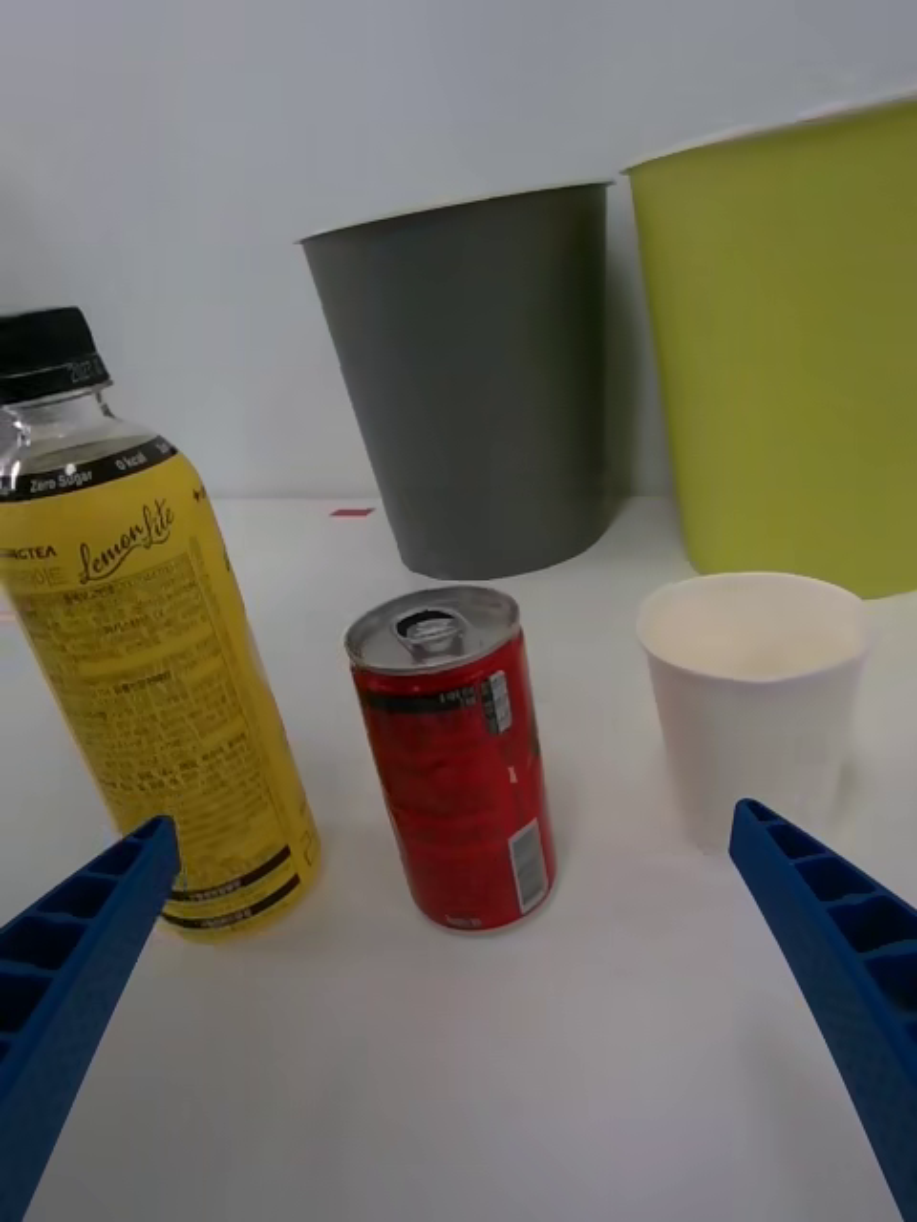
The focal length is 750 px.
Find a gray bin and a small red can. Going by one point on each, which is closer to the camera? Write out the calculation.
Gray bin: at (480, 380), depth ~ 44.3 cm
Small red can: at (455, 758), depth ~ 21.1 cm
Compare the depths: 21.1 < 44.3
Answer: small red can
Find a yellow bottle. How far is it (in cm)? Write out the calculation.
Position in the image: (149, 701)
Edges: (35, 655), (236, 582)
Size in pixels = sqrt((236 - 35)**2 + (655 - 582)**2) = 214 px
Physical size ~ 6.0 cm
Distance from the camera = focal length * physical size / size in pixels = 750 * 6.0 / 214 = 21.0 cm
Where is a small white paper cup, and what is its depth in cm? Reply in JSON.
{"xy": [751, 707], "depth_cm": 21.3}
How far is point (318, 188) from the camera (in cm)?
62.8
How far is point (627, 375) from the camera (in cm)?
56.9
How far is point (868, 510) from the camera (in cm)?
37.9
